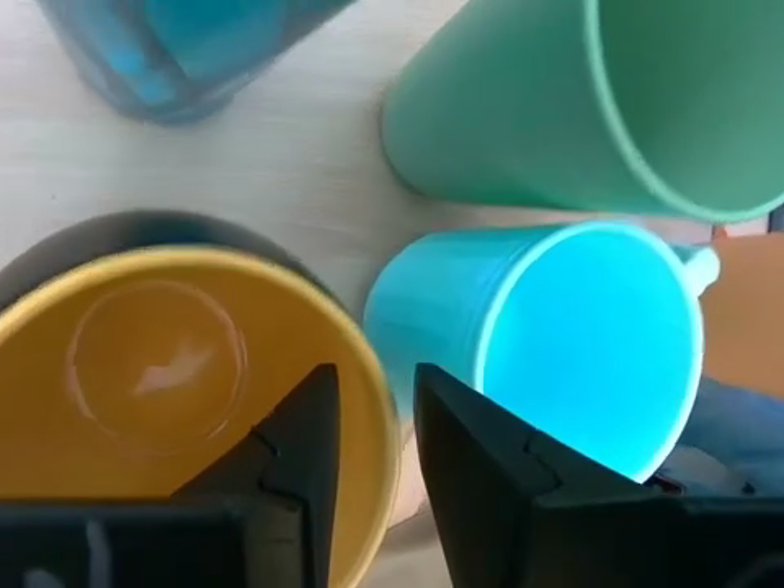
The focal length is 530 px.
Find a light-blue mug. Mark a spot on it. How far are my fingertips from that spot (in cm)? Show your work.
Where the fingertips would meet: at (379, 391), depth ≈ 11.0 cm
Light-blue mug: at (588, 342), depth ≈ 19.8 cm
Ahead = object depth − fingertip depth = 19.8 − 11.0 = 8.8 cm
Right of the fingertips ≈ 8.7 cm
Down from the fingertips ≈ -0.3 cm
Distance = √(ahead² + right² + down²) = √(8.8² + 8.7² + (-0.3)²) = 12.4 cm
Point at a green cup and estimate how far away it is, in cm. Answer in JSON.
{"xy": [588, 98], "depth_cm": 10.4}
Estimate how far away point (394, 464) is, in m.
0.11
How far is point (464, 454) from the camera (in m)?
0.08
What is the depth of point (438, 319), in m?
0.16
